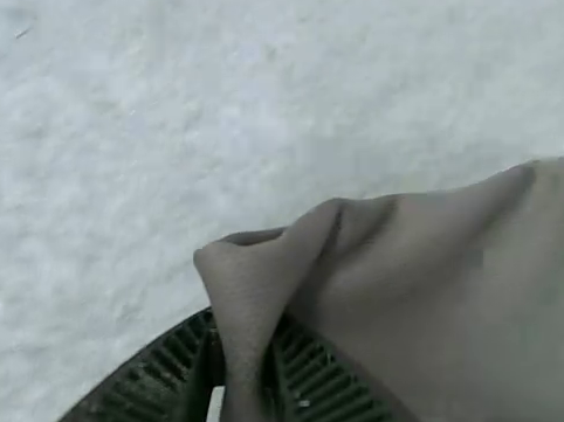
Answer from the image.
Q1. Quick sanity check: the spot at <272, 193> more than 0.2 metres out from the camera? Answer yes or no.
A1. yes

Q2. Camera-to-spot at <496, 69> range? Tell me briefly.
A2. Looks like 0.334 metres.

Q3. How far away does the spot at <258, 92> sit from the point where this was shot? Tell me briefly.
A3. Depth: 0.278 metres.

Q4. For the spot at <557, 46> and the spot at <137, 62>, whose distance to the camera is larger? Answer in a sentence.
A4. The spot at <557, 46>, it's more distant.

